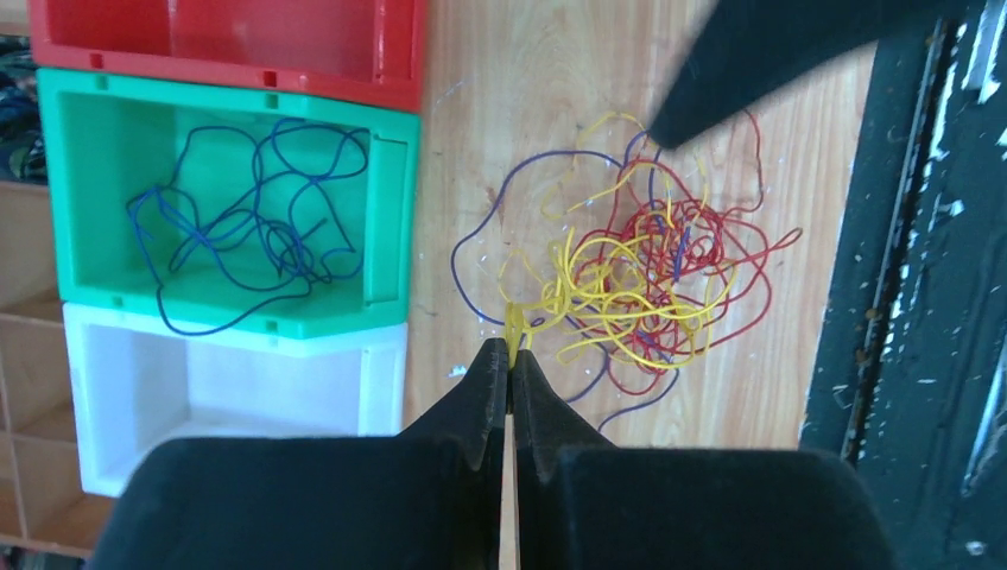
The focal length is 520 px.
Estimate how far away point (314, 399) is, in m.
0.363
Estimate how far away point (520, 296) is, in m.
0.330
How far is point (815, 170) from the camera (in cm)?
29.2
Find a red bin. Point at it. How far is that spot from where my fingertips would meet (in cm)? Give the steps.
Where the fingertips would meet: pixel (510, 354), depth ≈ 14.9 cm
Red bin: pixel (327, 48), depth ≈ 30.5 cm
Forward = object depth - fingertip depth = 30.5 - 14.9 = 15.6 cm
Right of the fingertips ≈ -11.0 cm
Down from the fingertips ≈ -16.3 cm
Straight-line distance = sqrt(forward^2 + right^2 + down^2) = sqrt(15.6^2 + (-11.0)^2 + (-16.3)^2) = 25.1 cm
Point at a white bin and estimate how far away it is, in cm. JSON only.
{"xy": [232, 382], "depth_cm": 36.8}
